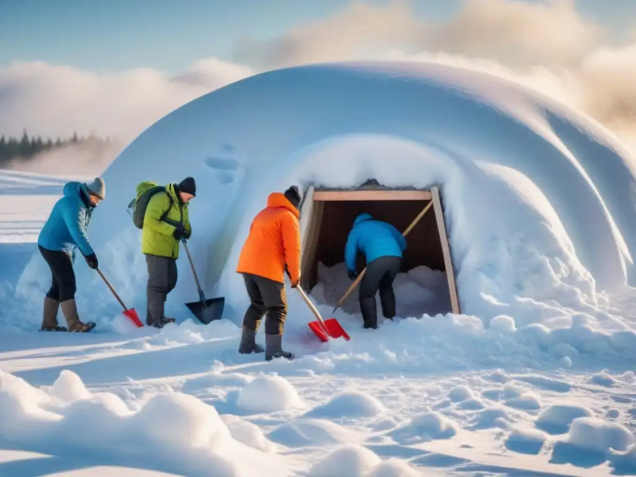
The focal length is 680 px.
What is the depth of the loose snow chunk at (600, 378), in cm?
452.3
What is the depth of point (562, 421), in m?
3.645
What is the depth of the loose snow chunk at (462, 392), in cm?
404.7
